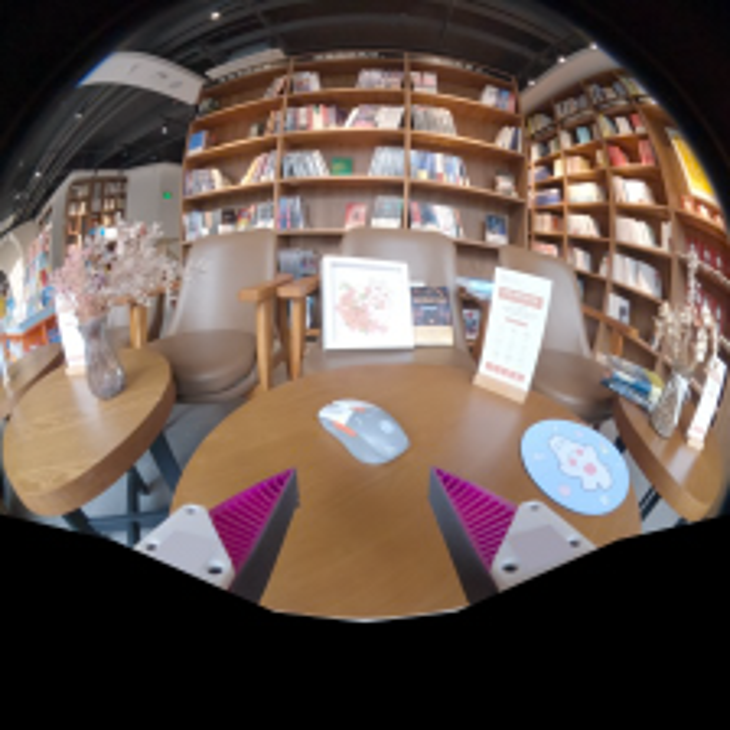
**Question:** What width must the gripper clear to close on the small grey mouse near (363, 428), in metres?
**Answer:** 0.059 metres

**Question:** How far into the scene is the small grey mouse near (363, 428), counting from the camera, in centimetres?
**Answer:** 32.6 centimetres

